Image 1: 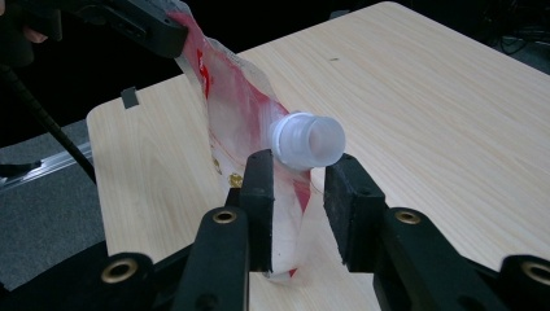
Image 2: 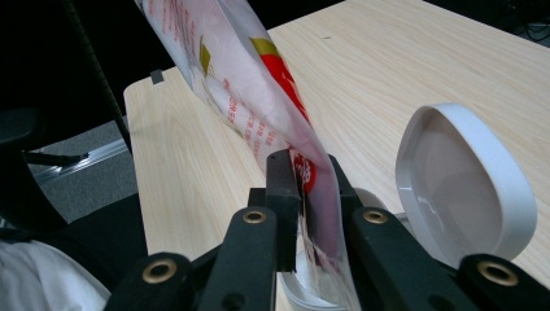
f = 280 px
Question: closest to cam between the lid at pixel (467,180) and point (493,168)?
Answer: point (493,168)

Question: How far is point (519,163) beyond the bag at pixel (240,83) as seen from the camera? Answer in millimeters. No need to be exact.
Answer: 177

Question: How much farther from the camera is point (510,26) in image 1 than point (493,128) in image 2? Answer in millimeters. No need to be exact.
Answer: 1044

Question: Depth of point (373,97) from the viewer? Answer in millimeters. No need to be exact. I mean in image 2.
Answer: 394

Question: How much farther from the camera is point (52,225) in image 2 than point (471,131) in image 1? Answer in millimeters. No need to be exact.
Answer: 141

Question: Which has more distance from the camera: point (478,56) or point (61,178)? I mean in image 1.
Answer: point (61,178)

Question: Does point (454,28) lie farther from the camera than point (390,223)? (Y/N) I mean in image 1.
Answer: Y.

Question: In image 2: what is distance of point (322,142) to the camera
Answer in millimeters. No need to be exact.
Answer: 358

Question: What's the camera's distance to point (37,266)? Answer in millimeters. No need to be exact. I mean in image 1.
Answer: 914

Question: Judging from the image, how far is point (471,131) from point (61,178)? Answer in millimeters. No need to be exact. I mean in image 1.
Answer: 1346

